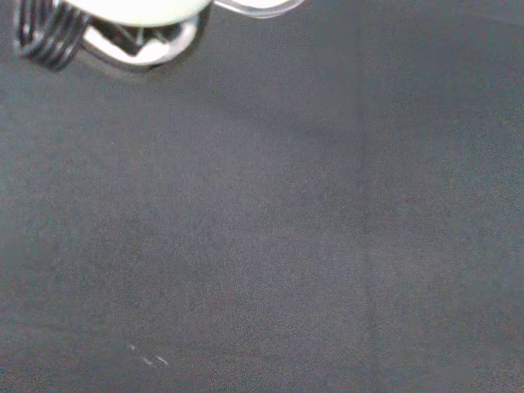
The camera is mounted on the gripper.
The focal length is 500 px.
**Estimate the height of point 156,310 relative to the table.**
0.0 in.

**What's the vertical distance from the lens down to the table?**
8.7 in.

